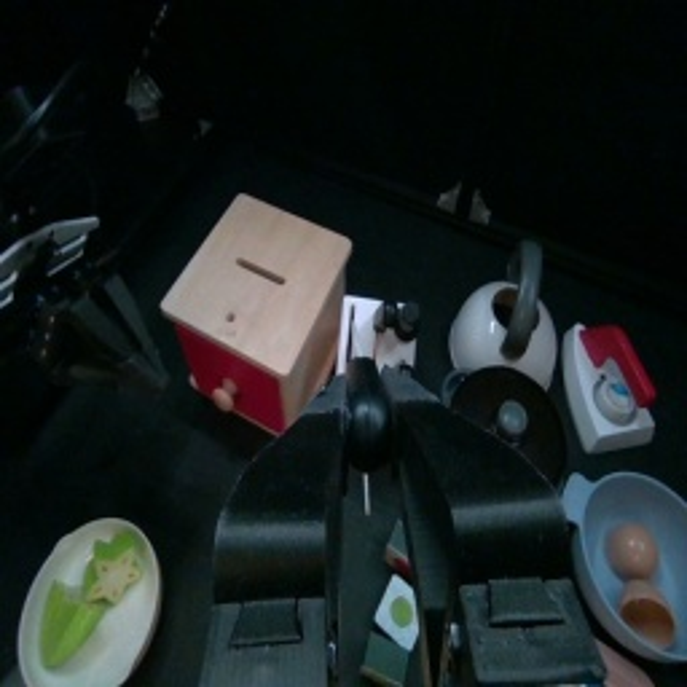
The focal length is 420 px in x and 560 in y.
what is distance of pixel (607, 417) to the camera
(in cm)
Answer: I'd say 46 cm.
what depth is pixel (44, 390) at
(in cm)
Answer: Somewhere near 52 cm.
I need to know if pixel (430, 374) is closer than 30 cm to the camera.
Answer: no
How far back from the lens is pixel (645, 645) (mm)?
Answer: Maybe 331 mm.
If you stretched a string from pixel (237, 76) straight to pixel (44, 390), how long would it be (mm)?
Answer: Roughly 460 mm.
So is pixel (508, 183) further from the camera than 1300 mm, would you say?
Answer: no
